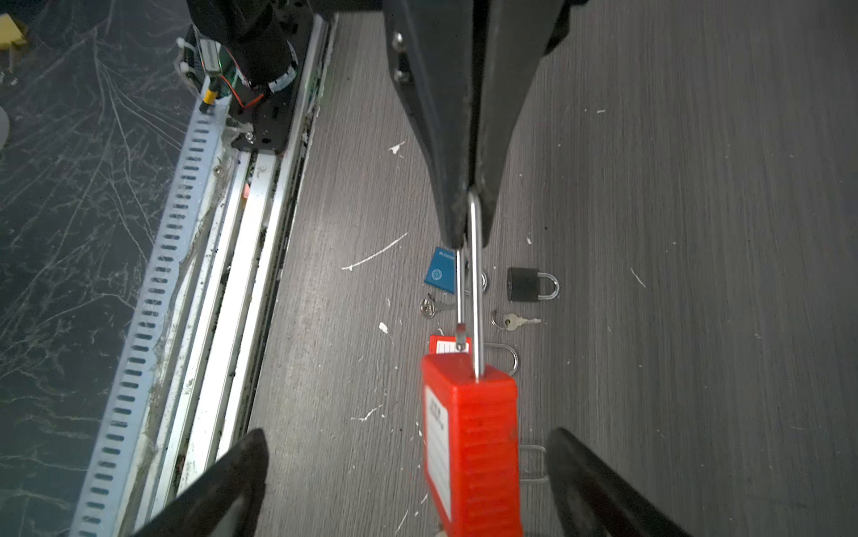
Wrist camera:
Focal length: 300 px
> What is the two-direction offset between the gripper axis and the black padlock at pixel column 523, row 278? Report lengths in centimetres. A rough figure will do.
12 centimetres right, 6 centimetres down.
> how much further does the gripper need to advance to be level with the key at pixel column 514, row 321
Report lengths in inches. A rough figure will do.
7 inches forward.
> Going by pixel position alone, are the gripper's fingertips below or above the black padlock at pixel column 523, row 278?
Below.
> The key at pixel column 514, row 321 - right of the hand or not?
yep
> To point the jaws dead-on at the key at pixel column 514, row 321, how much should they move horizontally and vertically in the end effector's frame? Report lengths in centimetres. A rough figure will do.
11 centimetres right, 9 centimetres down.
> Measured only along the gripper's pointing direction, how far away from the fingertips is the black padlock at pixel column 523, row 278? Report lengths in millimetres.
Approx. 209 millimetres.
